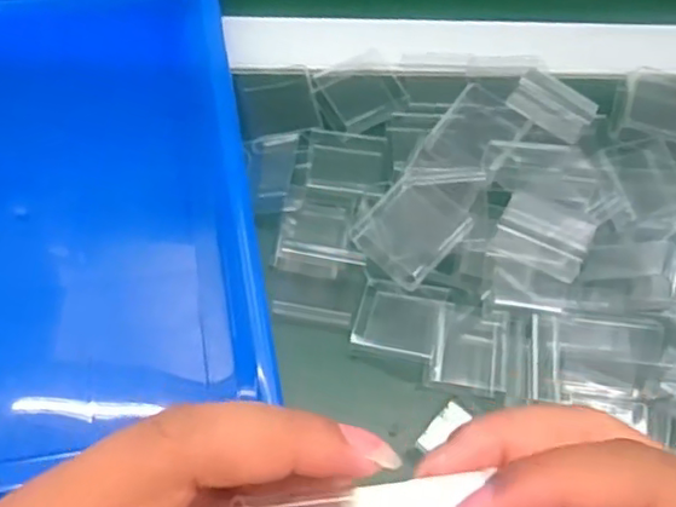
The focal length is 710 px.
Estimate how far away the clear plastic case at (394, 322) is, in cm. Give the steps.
Endpoints: (355, 315), (438, 332)
Physical span ≈ 4.6 cm
Apparent span = √((438 − 355)² + (332 − 315)²) = 85 px
Depth = focal length × physical span / apparent span = 710 × 4.6 / 85 = 38.4 cm
